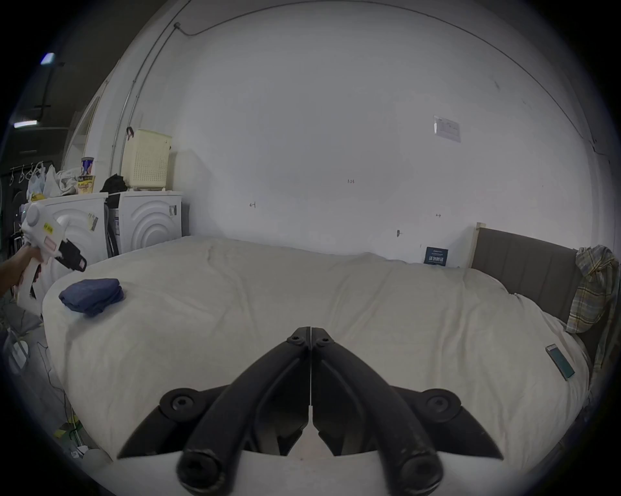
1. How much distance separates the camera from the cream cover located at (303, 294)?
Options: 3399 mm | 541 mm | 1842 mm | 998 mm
541 mm
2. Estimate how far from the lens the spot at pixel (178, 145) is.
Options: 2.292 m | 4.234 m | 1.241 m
1.241 m
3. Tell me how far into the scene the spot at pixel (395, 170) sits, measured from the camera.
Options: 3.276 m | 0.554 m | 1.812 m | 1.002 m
1.002 m
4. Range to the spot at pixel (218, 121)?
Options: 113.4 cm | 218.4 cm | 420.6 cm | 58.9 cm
113.4 cm
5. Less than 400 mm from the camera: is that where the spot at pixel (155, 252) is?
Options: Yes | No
No
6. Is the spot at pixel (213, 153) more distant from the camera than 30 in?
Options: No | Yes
Yes
